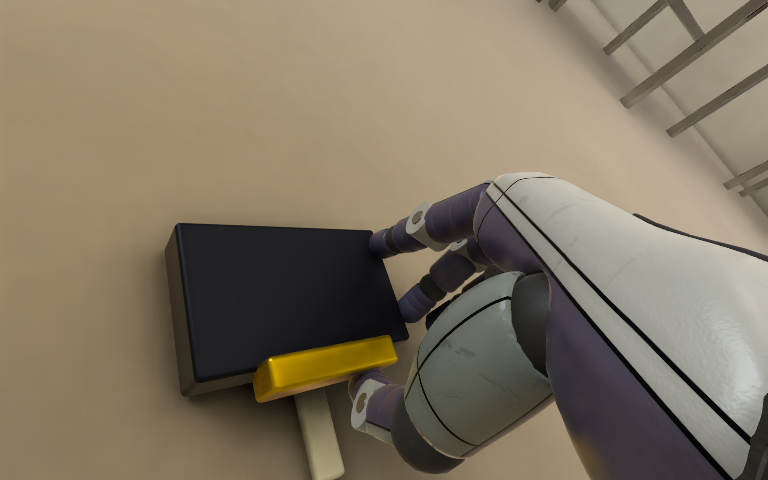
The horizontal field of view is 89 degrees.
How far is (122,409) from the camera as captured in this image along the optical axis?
0.418 ft

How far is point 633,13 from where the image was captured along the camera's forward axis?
9.013 feet

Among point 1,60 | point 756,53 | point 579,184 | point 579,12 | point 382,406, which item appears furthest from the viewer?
point 756,53

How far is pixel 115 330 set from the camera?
0.14 metres

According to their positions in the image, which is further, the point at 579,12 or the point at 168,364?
the point at 579,12

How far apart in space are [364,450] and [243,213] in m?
0.12

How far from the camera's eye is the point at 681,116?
2.31m

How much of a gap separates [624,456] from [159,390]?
0.14 m

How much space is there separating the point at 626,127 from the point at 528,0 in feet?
1.49

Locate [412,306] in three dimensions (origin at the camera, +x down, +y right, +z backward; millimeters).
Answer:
(32, 14, -187)

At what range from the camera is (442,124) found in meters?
0.37

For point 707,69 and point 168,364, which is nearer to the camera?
point 168,364

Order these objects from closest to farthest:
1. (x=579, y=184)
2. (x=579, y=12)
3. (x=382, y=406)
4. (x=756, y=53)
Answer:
(x=382, y=406) < (x=579, y=184) < (x=579, y=12) < (x=756, y=53)

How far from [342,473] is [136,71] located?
211 millimetres

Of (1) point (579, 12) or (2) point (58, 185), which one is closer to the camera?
(2) point (58, 185)

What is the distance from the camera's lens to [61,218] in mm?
145

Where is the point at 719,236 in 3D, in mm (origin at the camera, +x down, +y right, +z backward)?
(-9, 818, -962)

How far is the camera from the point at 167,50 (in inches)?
8.57

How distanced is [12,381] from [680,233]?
177mm

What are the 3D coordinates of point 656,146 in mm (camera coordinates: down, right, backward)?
(-264, 768, -1112)

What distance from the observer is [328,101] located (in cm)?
28.3

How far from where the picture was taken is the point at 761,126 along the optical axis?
2.25 m

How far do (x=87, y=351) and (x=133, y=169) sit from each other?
8.0cm
